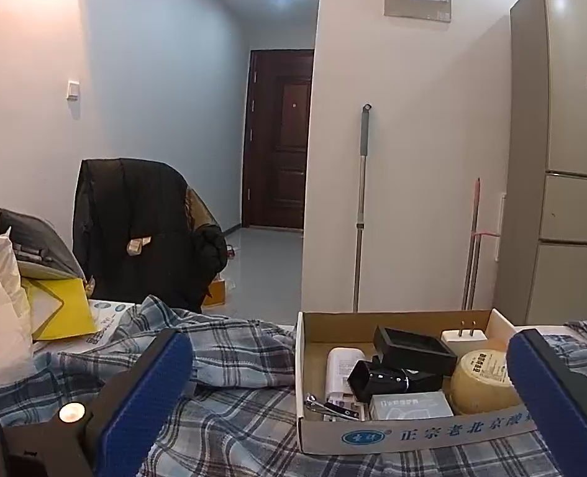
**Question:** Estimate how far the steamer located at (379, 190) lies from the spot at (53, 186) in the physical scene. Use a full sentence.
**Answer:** I'd need a view that shows the steamer, and this one doesn't.

**Question:** Give the pixel coordinates of the dark jacket.
**Answer:** (140, 224)

**Question:** What's the distance between the spot at (515, 195) and the spot at (245, 141)? Tell me briefly.
**Answer:** It's about 3.55 m.

**Question:** Guess how far the spot at (205, 93) is from the lens. Tell me briefly.
**Answer:** 3.31 m or so.

**Question:** Give a pixel on the white bottle, and its distance along the optical axis in metres.
**Answer:** (341, 370), 0.35 m

